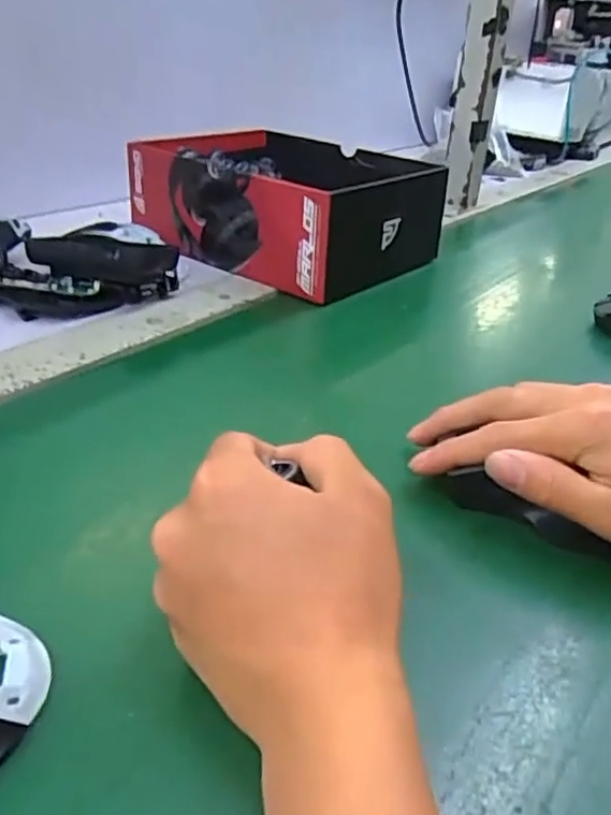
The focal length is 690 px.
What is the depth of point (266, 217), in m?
0.612
